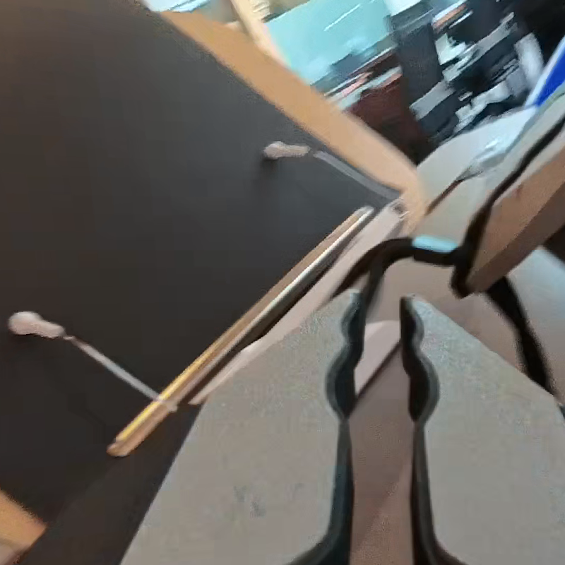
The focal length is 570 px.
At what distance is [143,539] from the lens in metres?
0.073

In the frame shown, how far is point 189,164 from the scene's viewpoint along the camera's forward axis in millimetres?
364

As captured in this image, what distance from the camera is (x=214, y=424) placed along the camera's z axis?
0.302 feet

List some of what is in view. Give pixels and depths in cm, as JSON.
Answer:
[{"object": "strap", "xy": [518, 332], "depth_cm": 19.2}]

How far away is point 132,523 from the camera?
0.250 feet

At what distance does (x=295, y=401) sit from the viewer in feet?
0.310

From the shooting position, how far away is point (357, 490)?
0.961ft

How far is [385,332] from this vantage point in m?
0.433

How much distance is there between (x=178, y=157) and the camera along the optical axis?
365 millimetres
